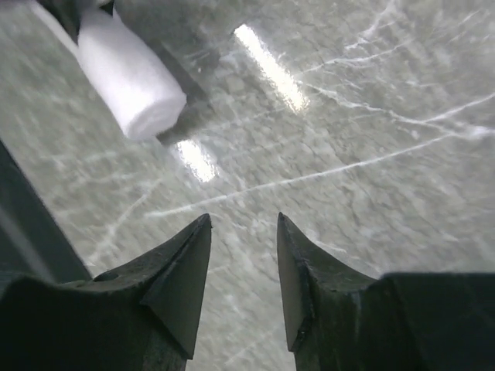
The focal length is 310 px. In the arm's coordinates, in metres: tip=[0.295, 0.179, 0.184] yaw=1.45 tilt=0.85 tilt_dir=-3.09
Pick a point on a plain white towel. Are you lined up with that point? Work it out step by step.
Plain white towel: pixel (143, 96)
Spot straight below the gripper: (282, 194)
Gap right in the picture ≈ -0.115 m
Gap up in the picture ≈ 0.091 m
Picture right, in the arm's axes = (cos(yaw), sin(yaw)) = (cos(1.45), sin(1.45)) = (0.121, 0.993)
Picture up, in the arm's axes = (-sin(yaw), cos(yaw)) = (-0.993, 0.121)
Move = gap right * picture right + gap up * picture up = -0.115 * (0.121, 0.993) + 0.091 * (-0.993, 0.121) = (-0.104, -0.103) m
Goal = tip + move = (0.295, 0.179) + (-0.104, -0.103) = (0.191, 0.076) m
Length of the move = sqrt((-0.104)^2 + (-0.103)^2) = 0.146 m
Lined up (within 0.02 m)? 0.146 >= 0.02, so no
